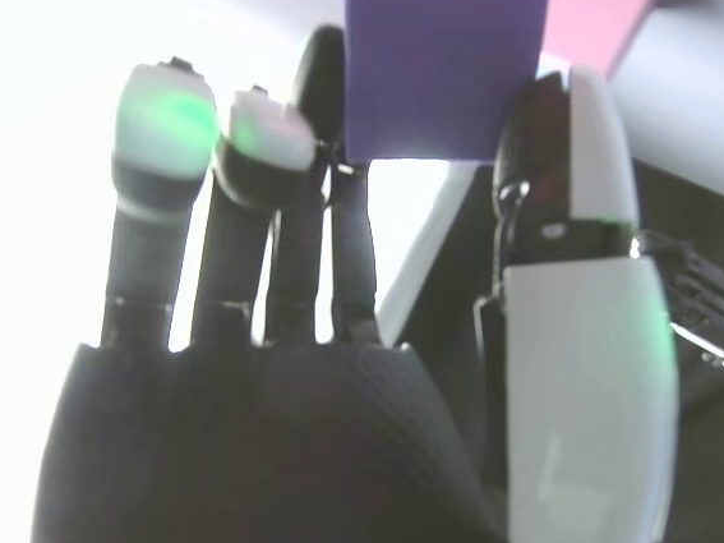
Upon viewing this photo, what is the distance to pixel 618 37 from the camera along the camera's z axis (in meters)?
0.222

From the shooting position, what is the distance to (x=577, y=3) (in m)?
0.230

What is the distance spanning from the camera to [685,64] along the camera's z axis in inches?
12.09

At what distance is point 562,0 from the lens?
0.234 m

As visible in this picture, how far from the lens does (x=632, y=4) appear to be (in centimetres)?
21.8

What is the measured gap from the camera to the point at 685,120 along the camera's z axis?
1.351ft

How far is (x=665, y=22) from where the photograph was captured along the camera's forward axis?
270 millimetres

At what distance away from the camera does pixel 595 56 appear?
0.745ft

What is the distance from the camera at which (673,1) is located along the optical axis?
0.807ft
